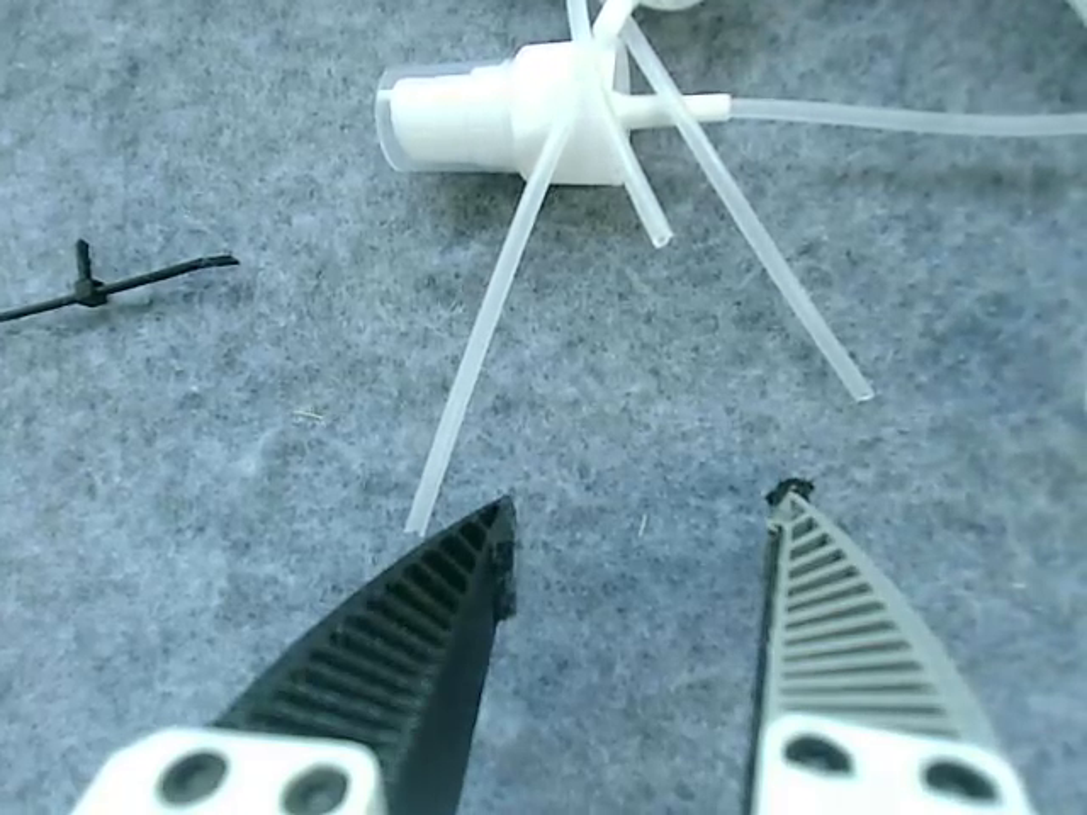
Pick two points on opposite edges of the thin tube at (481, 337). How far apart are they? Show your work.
Physical size ≈ 7.8 cm
Endpoints: (411, 531), (566, 109)
Apparent size = sqrt((566 - 411)^2 + (531 - 109)^2) = 450 px
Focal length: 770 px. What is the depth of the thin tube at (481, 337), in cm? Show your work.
Distance from the camera = focal length * physical size / apparent size = 770 * 7.8 / 450 = 13.3 cm
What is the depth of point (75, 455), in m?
0.160
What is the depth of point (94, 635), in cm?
15.6
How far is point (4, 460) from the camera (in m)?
0.164
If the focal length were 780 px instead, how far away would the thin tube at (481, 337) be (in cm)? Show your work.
Distance from the camera = focal length * physical size / apparent size = 780 * 7.8 / 450 = 13.5 cm
